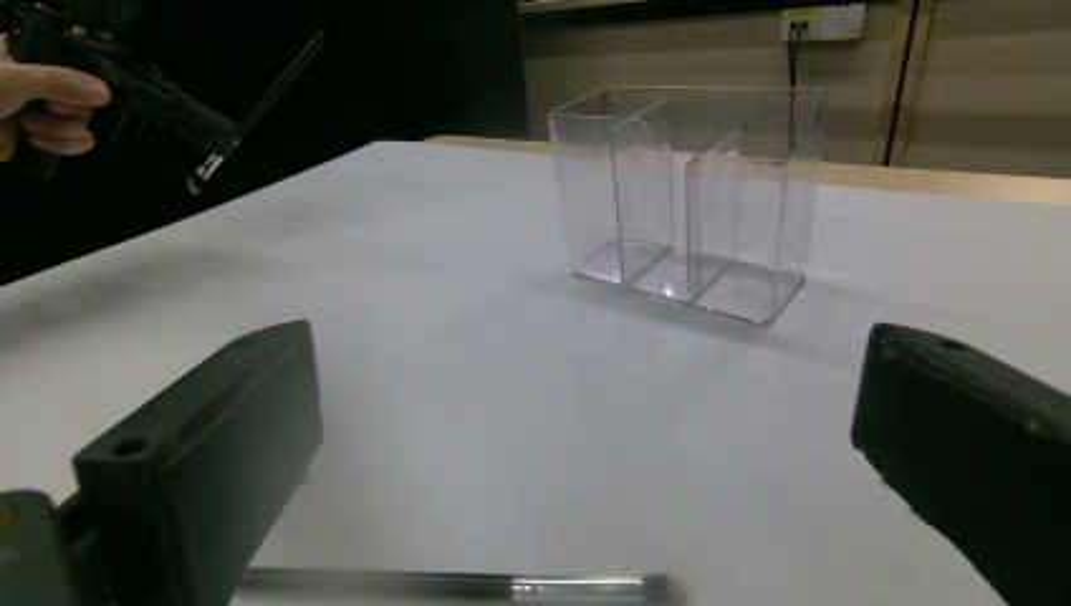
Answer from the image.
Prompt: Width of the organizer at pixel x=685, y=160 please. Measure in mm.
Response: 130 mm

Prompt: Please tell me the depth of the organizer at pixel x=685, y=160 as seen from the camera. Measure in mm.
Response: 256 mm

